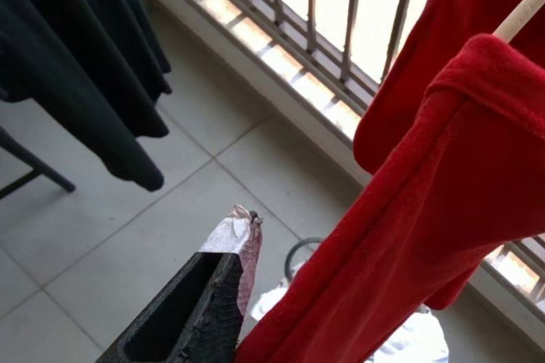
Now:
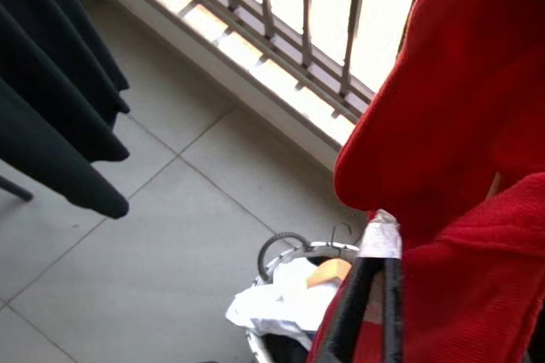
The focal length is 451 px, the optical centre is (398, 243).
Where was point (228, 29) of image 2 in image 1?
[272, 42]
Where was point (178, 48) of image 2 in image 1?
[222, 57]
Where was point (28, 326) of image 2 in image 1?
[60, 311]
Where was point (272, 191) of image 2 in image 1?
[300, 198]
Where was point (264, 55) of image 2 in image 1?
[304, 68]
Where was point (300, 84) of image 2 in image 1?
[336, 98]
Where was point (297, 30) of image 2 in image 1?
[338, 47]
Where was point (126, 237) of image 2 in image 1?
[158, 232]
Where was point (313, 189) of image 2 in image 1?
[340, 199]
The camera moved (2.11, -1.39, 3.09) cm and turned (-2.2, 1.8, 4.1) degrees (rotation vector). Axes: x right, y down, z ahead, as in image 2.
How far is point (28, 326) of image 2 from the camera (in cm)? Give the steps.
Same point in image 1: (60, 311)
Lens distortion: small
With the camera's turn undone = (60, 311) rotated by (2.2, -1.8, -4.1) degrees = (45, 320)
Disparity in x = 45 - 28 = 17 px
Pixels from centre = 45 - 398 = -353 px
Depth = (focal length × move right - pixels from centre × move ahead) / disparity = (451 × 2.11 - (-353) × 3.09) / 17 = (951.61 - (-1090.77)) / 17 = 2042.38 / 17 = 120.1 cm
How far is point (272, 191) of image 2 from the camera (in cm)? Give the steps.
Same point in image 1: (300, 198)
Lens distortion: small
With the camera's turn undone = (300, 198) rotated by (2.2, -1.8, -4.1) degrees = (281, 188)
Disparity in x = 281 - 272 = 9 px, too small to triangulate
Depth ≈ 141.4 cm
